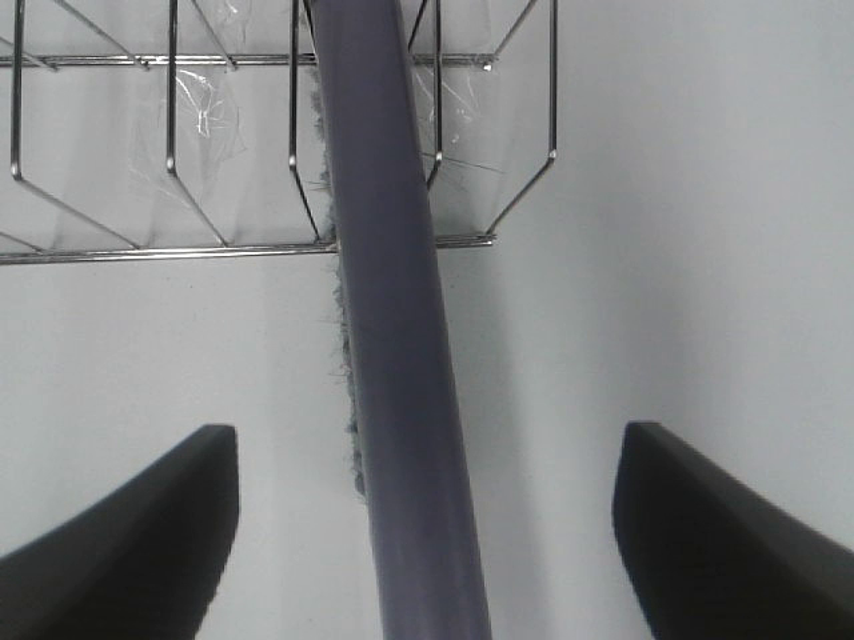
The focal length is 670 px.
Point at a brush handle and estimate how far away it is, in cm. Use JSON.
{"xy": [407, 414], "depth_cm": 18.5}
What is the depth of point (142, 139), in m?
0.30
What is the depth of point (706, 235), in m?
0.32
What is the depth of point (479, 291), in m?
0.31
